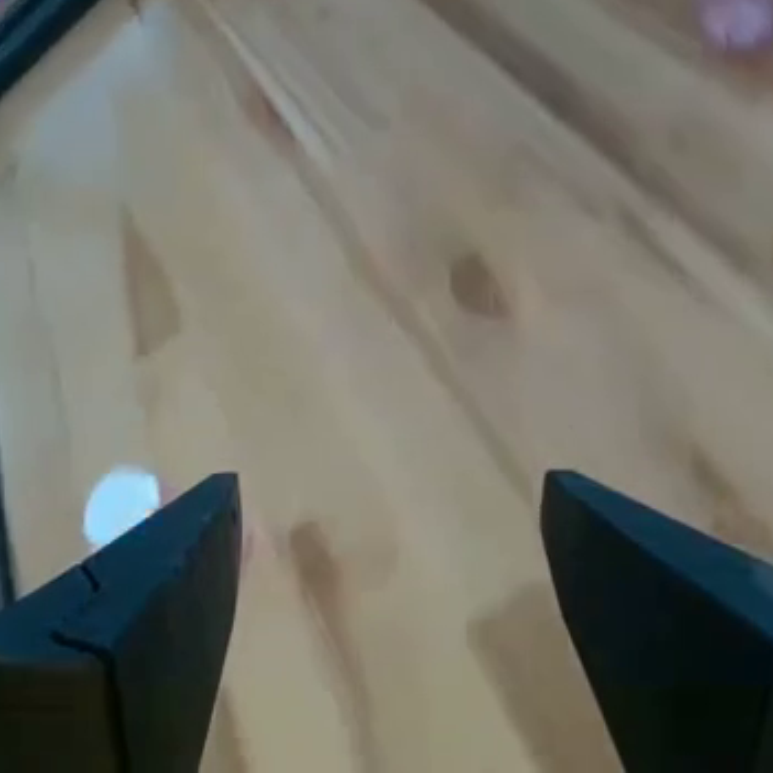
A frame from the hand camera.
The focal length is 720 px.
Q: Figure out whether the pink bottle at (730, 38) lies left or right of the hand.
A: Right
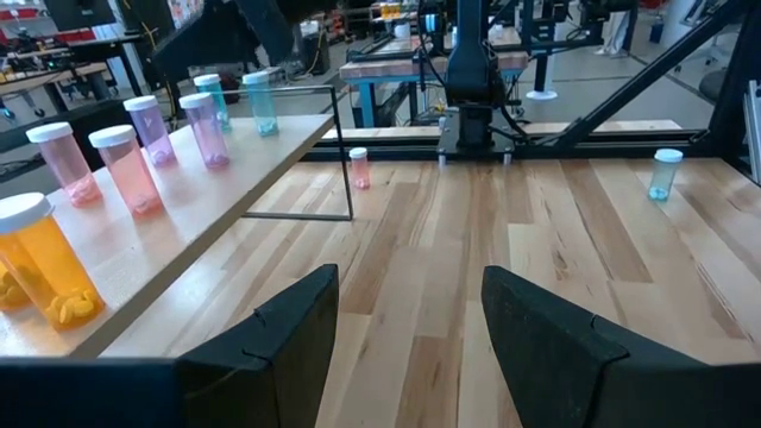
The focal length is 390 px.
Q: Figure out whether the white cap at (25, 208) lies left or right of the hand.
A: Left
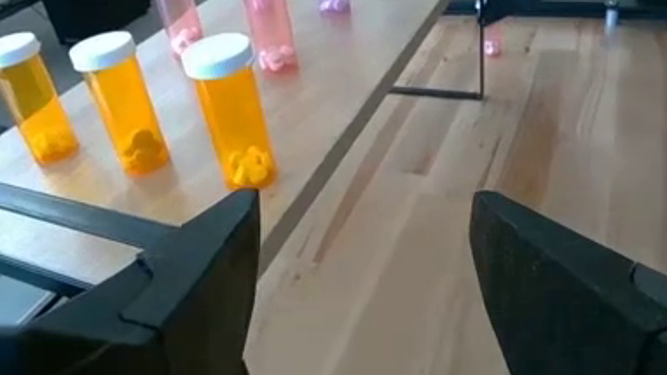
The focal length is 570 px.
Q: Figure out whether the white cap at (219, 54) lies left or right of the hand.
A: Left
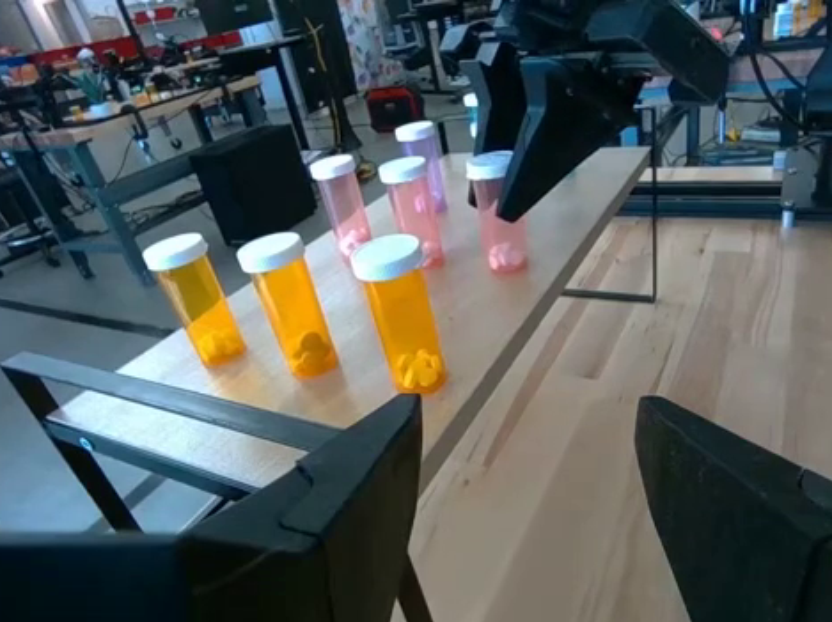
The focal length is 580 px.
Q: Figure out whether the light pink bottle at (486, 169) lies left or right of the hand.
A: Left
